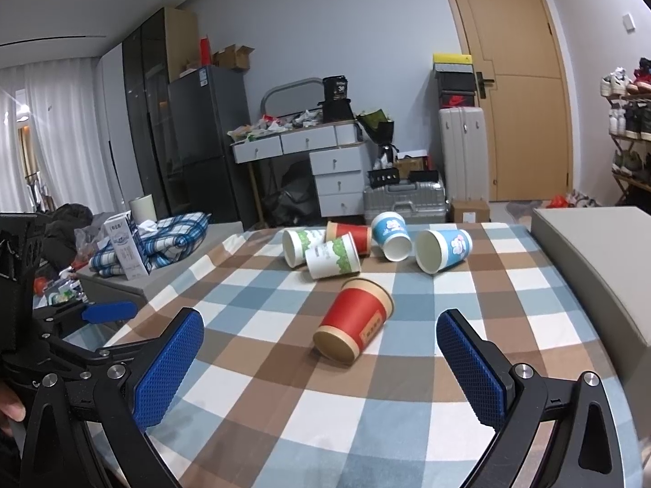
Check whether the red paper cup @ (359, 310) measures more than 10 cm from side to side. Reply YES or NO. NO
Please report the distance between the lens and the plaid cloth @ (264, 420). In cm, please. 21.6 cm
